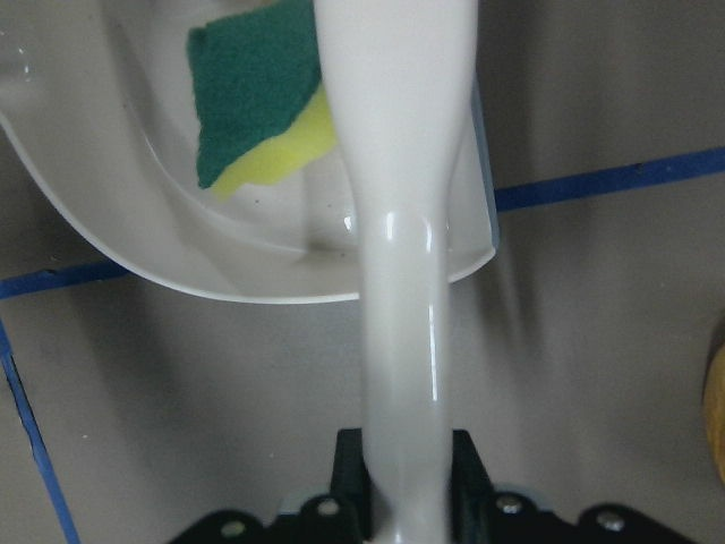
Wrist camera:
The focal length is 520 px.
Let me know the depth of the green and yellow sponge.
The green and yellow sponge sits about 178 mm away.
